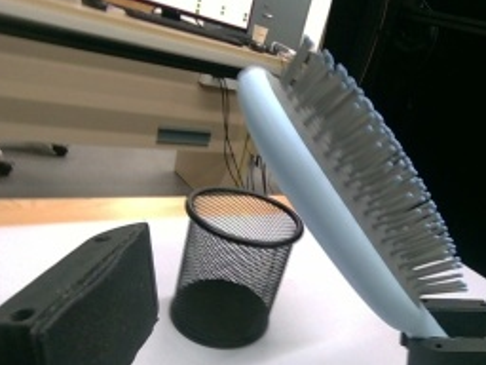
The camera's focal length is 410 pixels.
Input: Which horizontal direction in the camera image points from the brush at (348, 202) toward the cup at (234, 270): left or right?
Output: Left
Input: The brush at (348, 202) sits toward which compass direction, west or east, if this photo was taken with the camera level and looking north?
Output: East
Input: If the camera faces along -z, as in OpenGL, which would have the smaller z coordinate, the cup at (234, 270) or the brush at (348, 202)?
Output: The cup
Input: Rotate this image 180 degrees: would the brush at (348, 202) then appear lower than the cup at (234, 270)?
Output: Yes
